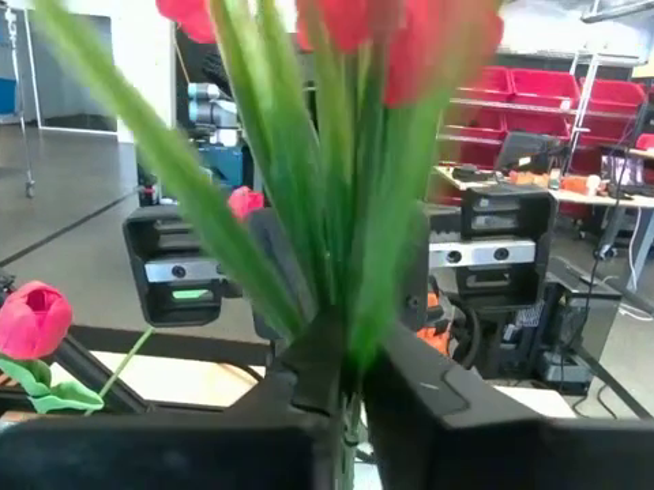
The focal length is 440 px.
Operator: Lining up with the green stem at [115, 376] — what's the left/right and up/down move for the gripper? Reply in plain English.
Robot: 8.2 in to the left and 8.7 in down to line up with the green stem at [115, 376].
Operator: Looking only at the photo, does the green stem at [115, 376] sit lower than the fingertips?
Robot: Yes.
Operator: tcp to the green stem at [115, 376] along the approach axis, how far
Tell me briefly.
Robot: 10.7 in.
